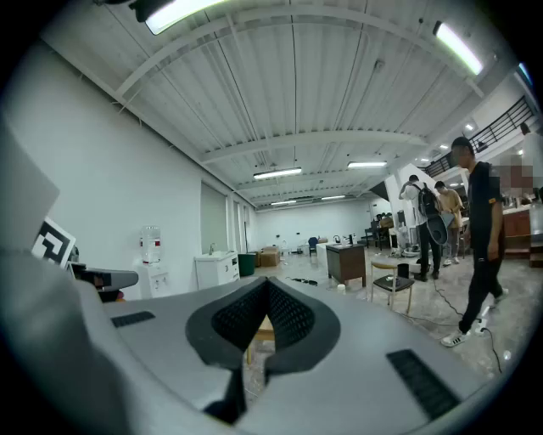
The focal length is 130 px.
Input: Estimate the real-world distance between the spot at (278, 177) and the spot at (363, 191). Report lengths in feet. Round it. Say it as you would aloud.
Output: Twelve feet.
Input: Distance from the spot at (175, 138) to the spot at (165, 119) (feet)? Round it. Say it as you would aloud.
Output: One foot.
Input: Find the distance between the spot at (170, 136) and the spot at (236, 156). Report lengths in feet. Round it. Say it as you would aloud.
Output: Five feet.
